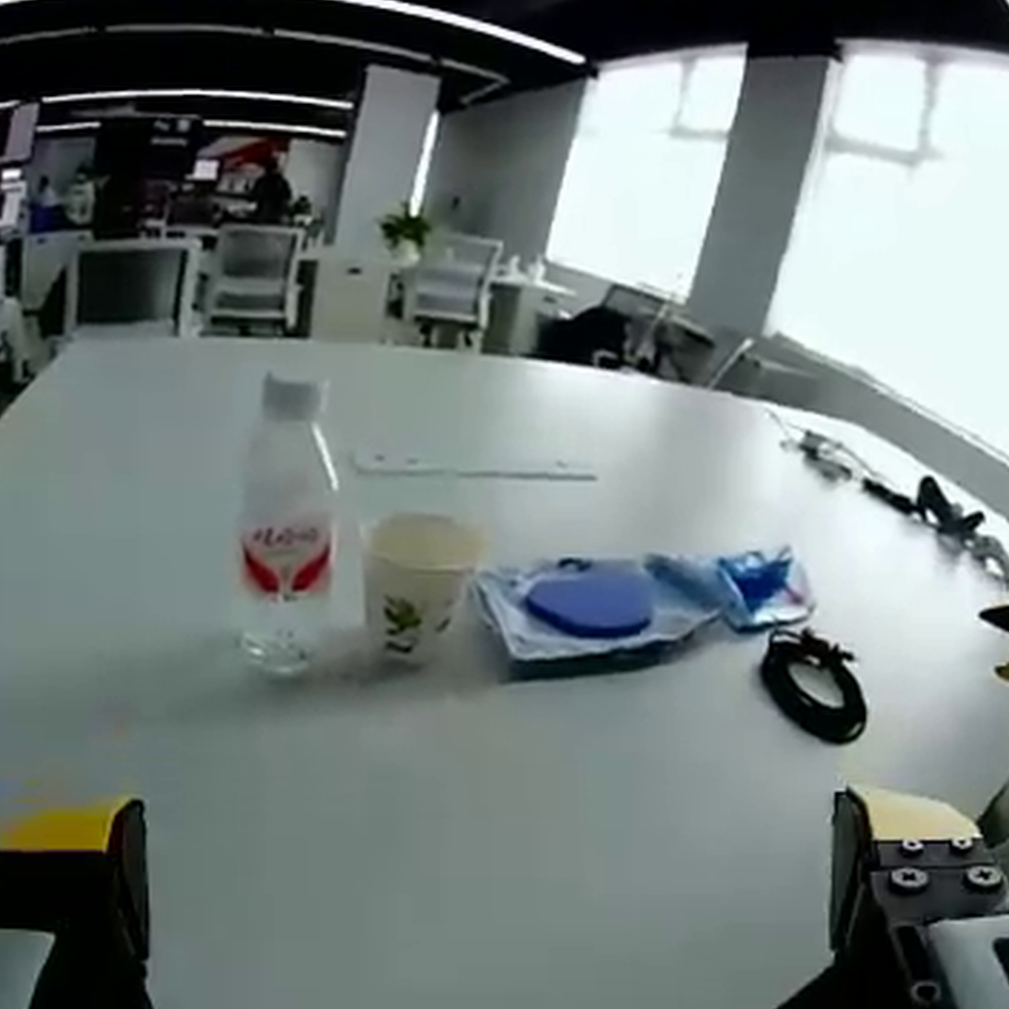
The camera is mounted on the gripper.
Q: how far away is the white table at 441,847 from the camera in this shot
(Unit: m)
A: 0.268 m.
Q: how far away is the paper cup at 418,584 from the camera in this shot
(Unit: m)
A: 0.339 m.
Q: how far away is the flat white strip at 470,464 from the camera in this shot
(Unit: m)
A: 0.692 m.
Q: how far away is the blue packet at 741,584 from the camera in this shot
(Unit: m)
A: 0.515 m.
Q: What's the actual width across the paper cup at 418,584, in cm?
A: 6.2 cm.
